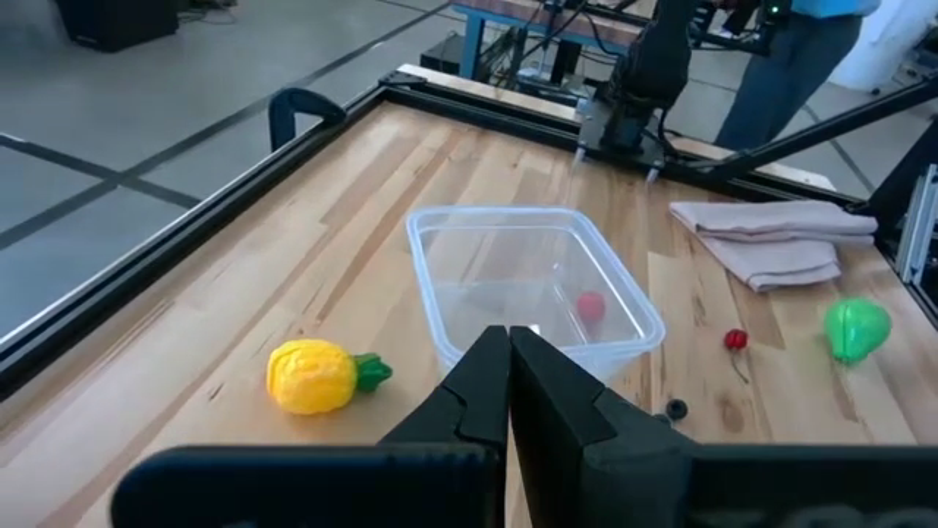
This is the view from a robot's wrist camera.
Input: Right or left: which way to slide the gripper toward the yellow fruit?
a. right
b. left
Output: b
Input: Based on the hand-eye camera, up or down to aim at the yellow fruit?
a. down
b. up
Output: a
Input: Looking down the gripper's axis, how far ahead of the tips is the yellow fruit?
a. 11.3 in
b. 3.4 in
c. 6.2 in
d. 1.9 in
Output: c
